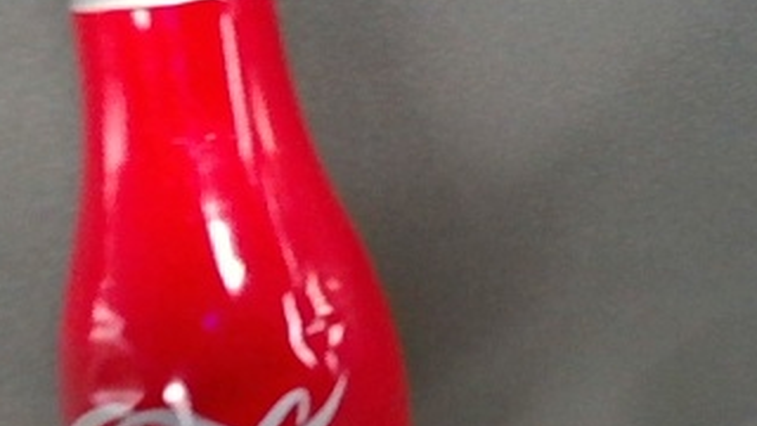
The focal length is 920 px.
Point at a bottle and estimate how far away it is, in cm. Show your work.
Location: (233, 372)
Opposite edges: (61, 329), (382, 298)
Span in pixels = √((382 − 61)² + (329 − 298)²) = 322 px
True span ≈ 4.5 cm
Depth = focal length × true span / span in pixels = 920 × 4.5 / 322 = 12.9 cm
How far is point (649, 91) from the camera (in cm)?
14.6
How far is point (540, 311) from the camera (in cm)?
15.6
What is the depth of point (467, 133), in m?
0.146
